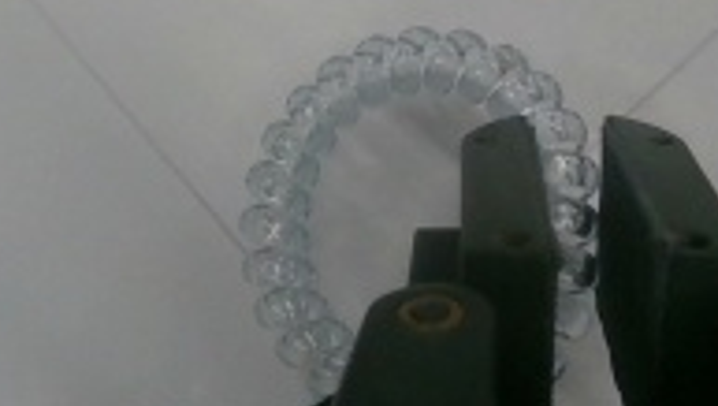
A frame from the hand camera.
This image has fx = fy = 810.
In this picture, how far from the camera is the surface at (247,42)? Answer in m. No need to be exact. About 0.14m from the camera.
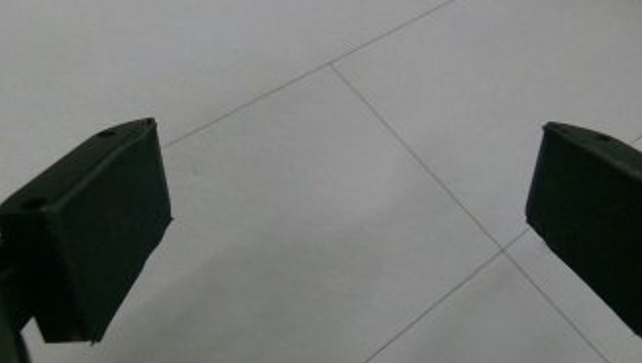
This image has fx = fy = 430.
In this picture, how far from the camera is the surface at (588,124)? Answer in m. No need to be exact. About 0.16m from the camera.
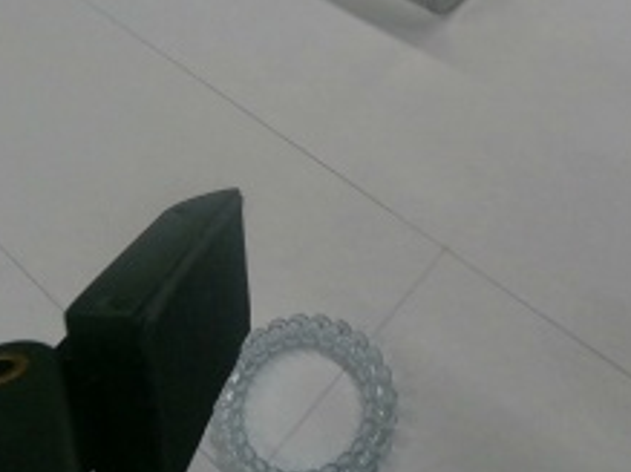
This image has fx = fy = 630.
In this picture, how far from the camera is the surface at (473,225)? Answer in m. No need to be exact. About 0.20m from the camera.
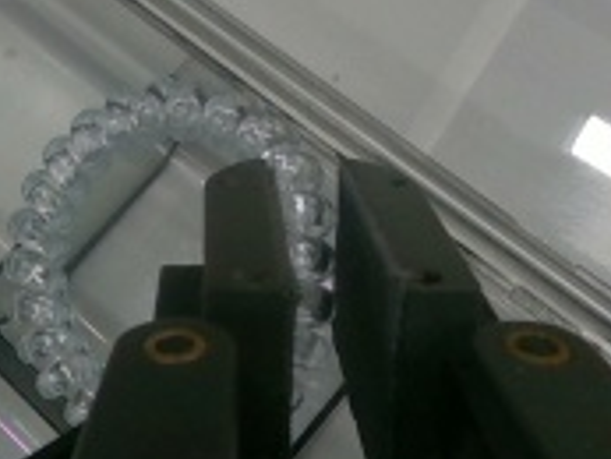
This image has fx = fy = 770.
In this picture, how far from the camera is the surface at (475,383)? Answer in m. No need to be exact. About 0.07m from the camera.
